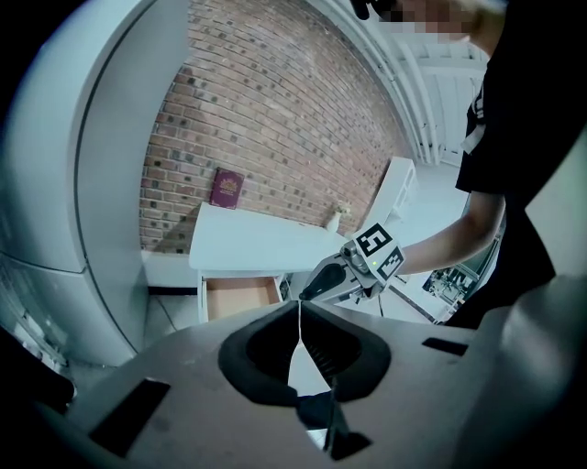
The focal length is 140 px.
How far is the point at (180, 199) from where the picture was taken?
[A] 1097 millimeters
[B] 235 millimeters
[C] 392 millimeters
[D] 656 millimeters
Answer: [D] 656 millimeters
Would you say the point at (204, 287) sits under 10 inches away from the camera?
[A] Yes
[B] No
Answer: [B] No
